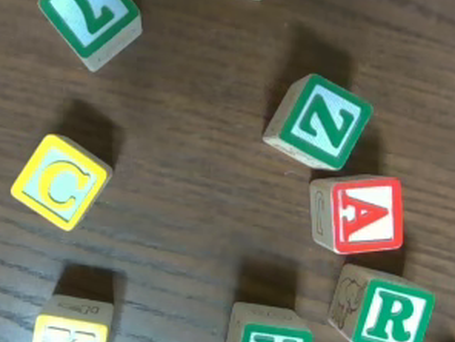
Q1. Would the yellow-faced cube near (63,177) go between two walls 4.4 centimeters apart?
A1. Yes.

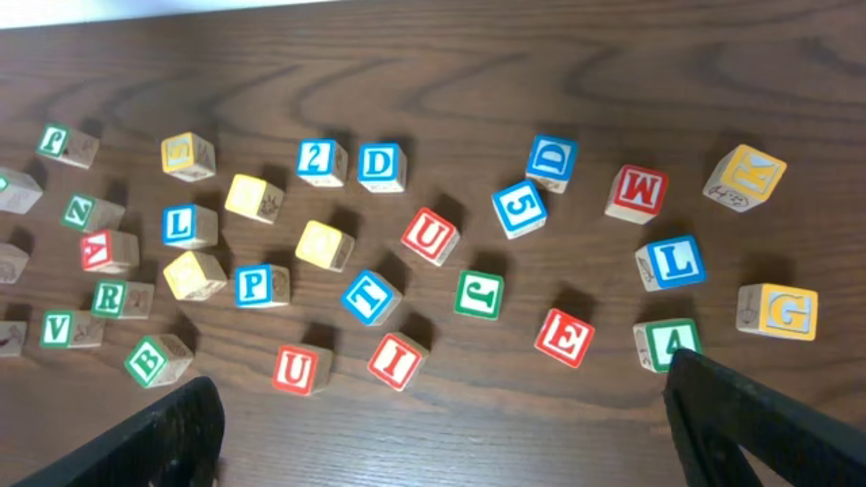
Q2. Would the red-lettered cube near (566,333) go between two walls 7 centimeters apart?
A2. Yes.

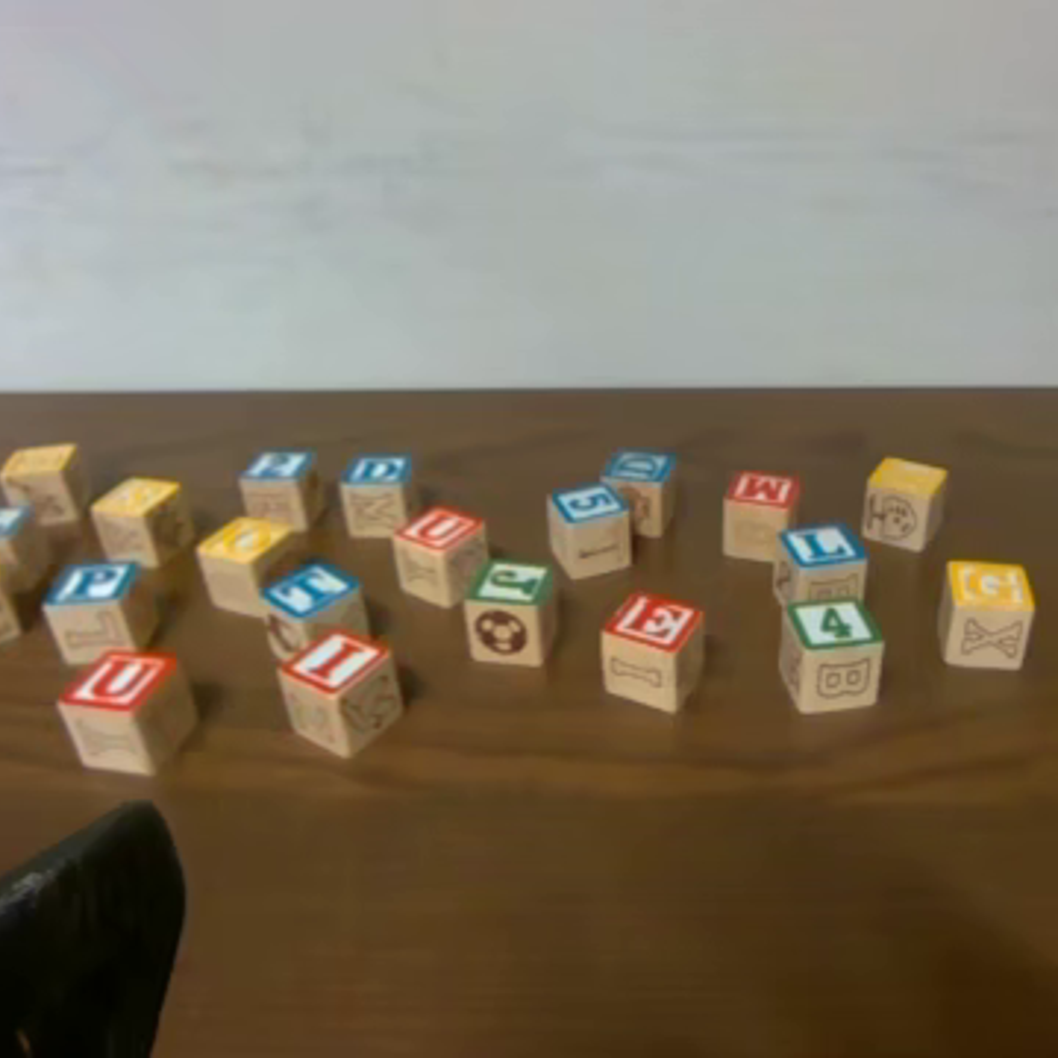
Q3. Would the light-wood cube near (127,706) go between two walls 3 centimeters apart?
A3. No.

